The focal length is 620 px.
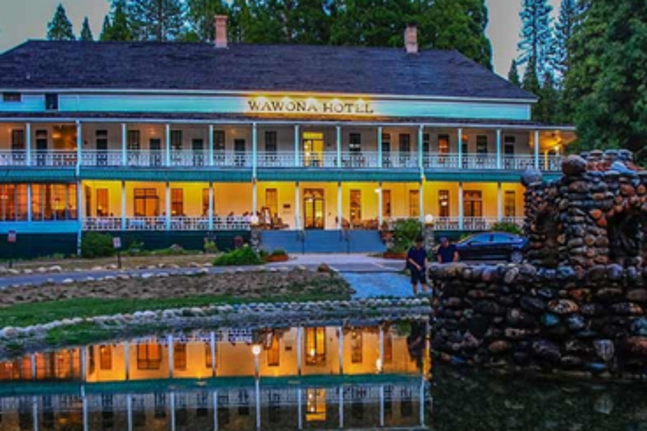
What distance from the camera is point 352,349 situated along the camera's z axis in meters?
9.82

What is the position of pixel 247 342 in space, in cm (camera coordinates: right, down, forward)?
(-125, 211, 1061)

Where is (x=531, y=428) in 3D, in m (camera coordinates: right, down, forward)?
(1.93, 1.97, 5.59)

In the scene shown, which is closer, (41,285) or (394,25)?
(41,285)

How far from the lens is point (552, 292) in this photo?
757 cm

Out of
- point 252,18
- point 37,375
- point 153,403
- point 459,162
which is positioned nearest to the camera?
point 153,403

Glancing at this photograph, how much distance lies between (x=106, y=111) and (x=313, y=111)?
11.5 metres

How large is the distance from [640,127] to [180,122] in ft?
74.9

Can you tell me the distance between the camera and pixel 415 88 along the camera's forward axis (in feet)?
126

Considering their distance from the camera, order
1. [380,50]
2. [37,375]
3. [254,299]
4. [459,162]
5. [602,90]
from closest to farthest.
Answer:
[37,375] → [254,299] → [602,90] → [459,162] → [380,50]

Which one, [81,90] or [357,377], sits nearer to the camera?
[357,377]

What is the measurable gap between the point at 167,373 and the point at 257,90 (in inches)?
1219

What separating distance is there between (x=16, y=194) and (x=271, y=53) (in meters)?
17.7

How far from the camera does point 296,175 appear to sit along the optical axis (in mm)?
33918

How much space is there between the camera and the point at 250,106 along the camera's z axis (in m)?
37.8

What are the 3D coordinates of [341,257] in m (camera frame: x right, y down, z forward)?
(0.86, 1.86, 27.62)

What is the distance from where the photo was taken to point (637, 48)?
25656 mm

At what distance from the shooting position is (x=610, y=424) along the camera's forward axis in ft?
18.3

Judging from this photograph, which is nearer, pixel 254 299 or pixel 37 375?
pixel 37 375

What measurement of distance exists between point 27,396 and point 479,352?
18.0 feet

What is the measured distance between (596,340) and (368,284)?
1021cm

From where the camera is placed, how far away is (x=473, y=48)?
4935 cm

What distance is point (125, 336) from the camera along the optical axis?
11.3 metres
